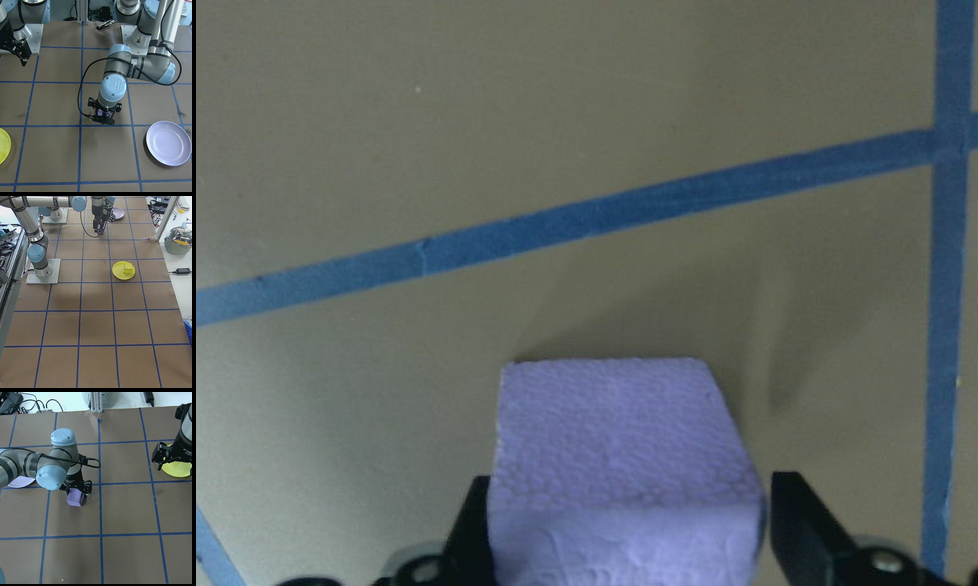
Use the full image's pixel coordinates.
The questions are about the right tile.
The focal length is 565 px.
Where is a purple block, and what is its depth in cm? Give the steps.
Position in the image: (624, 458)
Endpoints: (493, 471), (756, 471)
Apparent size = 756 − 493 = 263 px
Real size ≈ 5.6 cm
Depth = focal length × real size ÷ apparent size = 565 × 5.6 ÷ 263 = 12.0 cm
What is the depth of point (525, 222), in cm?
15.1
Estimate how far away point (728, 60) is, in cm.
13.9
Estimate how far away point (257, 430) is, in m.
0.169
